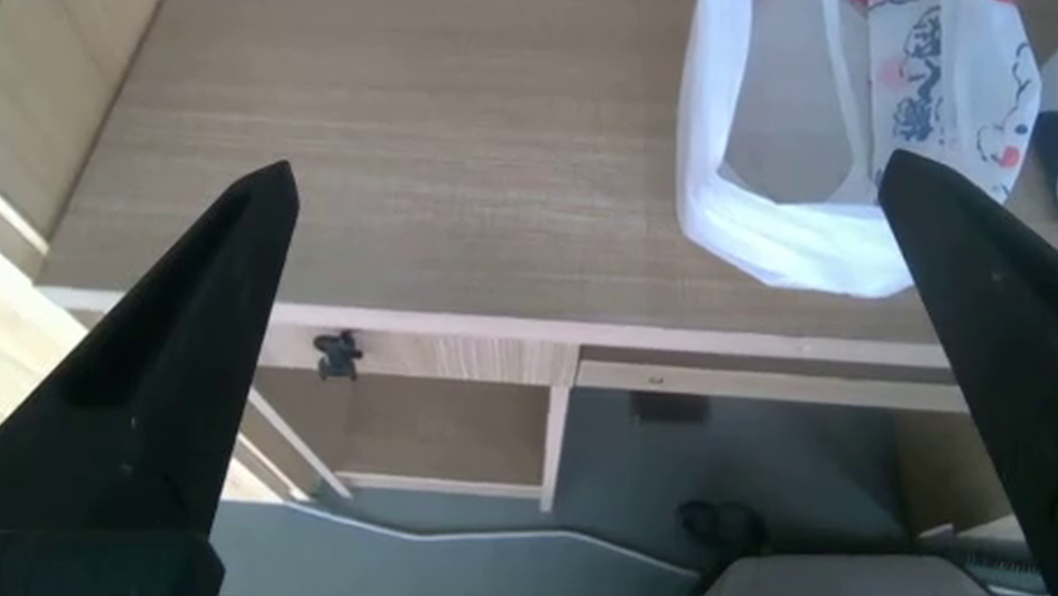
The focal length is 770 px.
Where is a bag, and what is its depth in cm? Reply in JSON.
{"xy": [862, 61], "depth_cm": 50.0}
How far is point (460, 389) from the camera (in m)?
0.976
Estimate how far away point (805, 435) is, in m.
1.064
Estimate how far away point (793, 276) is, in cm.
39.2
